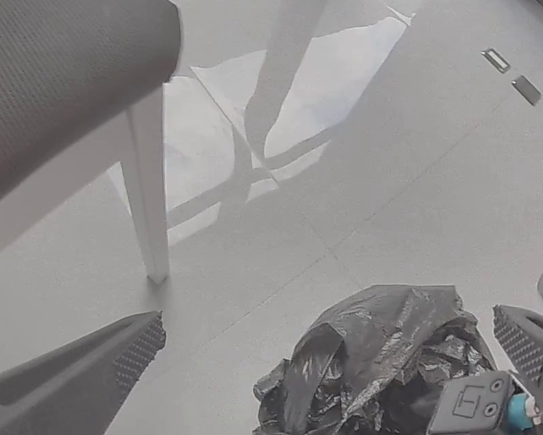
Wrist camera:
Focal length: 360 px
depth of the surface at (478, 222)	731 mm
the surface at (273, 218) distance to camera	624 mm
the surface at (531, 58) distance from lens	1225 mm
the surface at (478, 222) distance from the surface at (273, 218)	473 mm
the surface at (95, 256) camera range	521 mm
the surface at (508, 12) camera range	1414 mm
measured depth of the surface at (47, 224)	518 mm
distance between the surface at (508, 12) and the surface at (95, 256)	2079 mm
